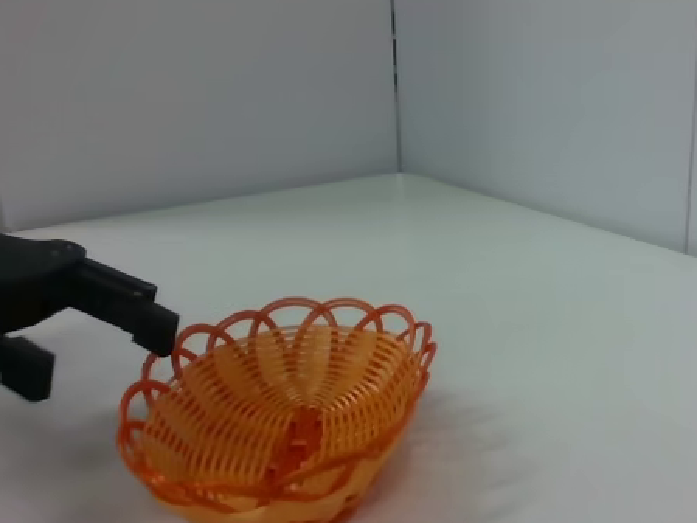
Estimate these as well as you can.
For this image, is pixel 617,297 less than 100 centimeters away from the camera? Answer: yes
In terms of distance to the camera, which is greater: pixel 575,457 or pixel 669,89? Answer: pixel 669,89
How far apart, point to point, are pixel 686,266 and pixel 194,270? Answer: approx. 35.9 centimeters
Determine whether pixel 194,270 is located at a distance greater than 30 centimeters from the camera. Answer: yes
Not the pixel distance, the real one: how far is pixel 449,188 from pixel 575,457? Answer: approx. 56.5 centimeters
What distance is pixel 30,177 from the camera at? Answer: approx. 87.8 centimeters
